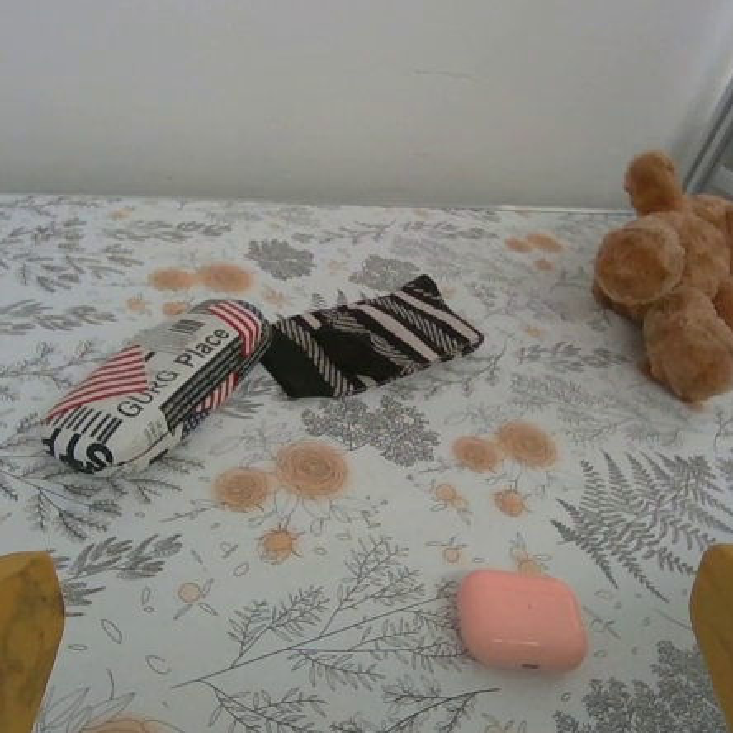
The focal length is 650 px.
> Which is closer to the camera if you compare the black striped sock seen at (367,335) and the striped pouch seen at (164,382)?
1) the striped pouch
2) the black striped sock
1)
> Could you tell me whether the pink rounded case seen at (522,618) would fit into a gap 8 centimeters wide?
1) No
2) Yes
2)
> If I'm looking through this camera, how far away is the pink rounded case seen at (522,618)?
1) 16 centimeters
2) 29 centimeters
2)
